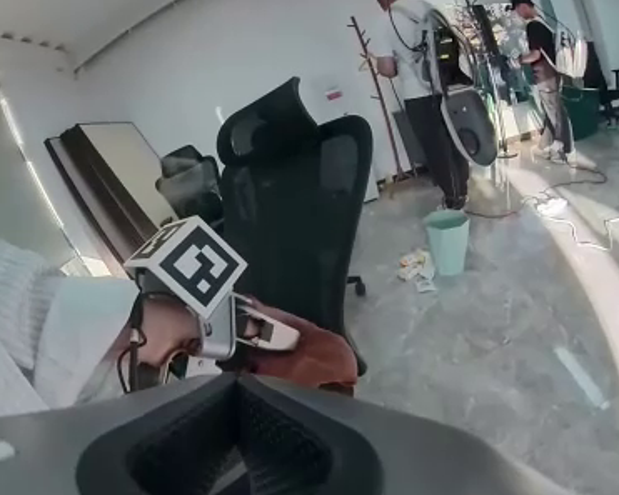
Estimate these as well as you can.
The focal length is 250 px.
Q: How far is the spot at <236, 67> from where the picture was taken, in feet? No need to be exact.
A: 7 feet
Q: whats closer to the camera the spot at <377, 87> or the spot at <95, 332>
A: the spot at <95, 332>
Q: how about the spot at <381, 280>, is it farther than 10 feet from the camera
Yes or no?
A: no
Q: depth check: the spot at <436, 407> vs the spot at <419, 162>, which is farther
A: the spot at <419, 162>
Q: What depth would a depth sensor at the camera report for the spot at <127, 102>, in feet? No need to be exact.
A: 7 feet
